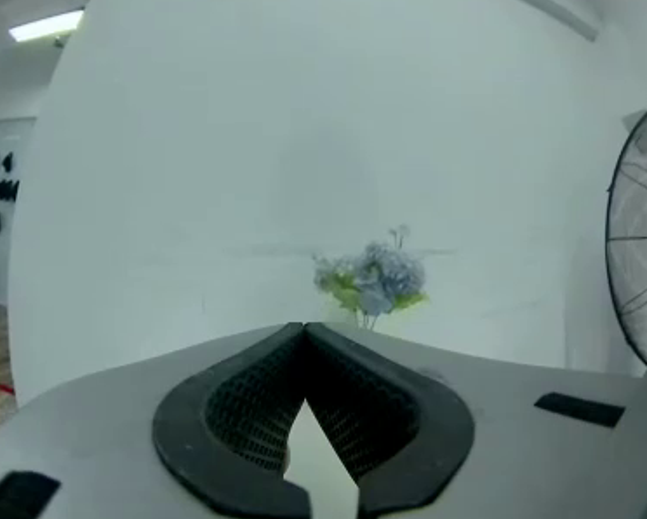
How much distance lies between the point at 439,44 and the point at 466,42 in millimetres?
125

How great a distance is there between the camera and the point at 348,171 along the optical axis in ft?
1.727

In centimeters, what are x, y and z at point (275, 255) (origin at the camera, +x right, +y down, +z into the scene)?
(-9.2, -0.7, 50.4)

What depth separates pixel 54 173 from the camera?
1.299 feet

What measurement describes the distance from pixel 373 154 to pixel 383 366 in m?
0.532

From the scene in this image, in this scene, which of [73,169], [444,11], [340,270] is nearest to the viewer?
[340,270]

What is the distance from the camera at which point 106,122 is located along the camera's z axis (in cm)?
41.6

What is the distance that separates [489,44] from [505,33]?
146mm

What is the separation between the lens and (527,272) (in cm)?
62.8

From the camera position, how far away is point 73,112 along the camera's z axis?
393 millimetres

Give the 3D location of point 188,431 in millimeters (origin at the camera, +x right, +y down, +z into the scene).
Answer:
(-29, 40, 52)

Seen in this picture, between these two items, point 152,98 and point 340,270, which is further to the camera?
point 152,98

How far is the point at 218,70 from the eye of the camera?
0.460m

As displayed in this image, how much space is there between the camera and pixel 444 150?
57.1cm

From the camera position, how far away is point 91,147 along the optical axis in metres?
0.412

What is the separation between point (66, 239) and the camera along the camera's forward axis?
0.414m

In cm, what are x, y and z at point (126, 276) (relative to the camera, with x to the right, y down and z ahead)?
(-38.7, 5.1, 44.7)

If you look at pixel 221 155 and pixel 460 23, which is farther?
pixel 460 23

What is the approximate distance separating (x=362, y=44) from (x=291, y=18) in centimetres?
20.2

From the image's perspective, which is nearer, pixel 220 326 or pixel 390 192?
pixel 220 326

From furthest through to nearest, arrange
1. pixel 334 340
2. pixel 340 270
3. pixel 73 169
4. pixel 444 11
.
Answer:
pixel 444 11, pixel 73 169, pixel 340 270, pixel 334 340

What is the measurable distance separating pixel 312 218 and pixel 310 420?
1.176ft

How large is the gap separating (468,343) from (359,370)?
63.1cm
